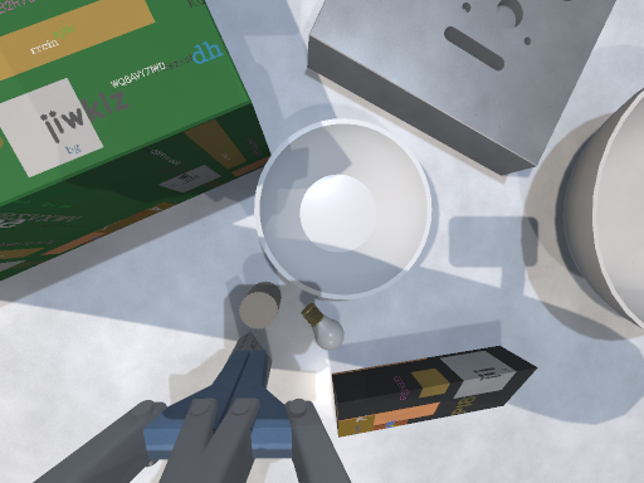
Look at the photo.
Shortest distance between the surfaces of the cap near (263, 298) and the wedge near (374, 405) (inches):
2.7 in
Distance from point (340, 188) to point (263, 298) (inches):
3.7 in
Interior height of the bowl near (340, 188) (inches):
1.1 in
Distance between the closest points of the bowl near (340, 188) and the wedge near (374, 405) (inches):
2.6 in
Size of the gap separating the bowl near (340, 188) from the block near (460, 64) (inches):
1.1 in
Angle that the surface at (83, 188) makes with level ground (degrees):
90 deg
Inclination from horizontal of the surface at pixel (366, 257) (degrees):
45 deg
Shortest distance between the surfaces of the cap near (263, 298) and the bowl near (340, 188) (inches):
0.6 in
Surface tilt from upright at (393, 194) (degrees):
44 deg
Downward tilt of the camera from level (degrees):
84 deg
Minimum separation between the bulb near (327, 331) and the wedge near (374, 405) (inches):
1.0 in
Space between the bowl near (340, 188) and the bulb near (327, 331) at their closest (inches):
0.7 in
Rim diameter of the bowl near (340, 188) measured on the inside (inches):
4.2 in
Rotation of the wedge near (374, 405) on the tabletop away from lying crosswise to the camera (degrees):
6 deg
